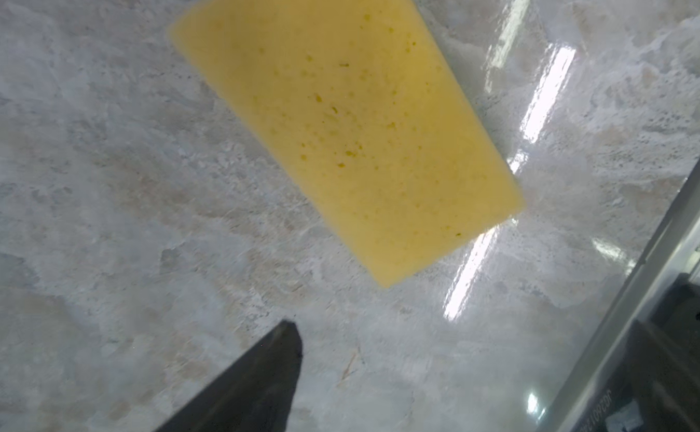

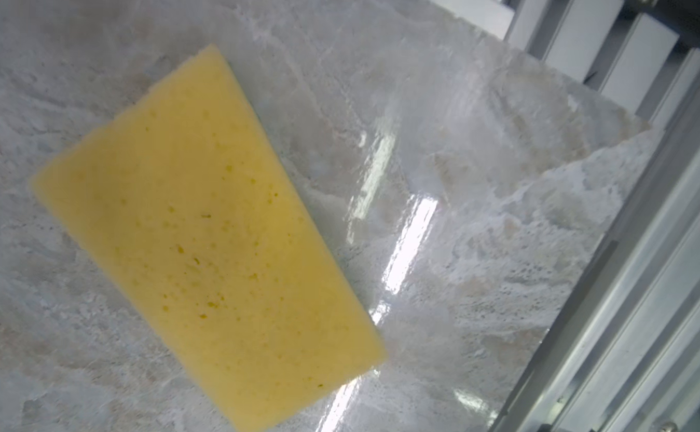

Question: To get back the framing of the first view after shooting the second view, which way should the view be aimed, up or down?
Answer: down

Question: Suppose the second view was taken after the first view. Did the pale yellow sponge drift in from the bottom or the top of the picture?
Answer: the top

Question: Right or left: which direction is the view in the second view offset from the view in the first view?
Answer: right

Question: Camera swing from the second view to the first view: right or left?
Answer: left

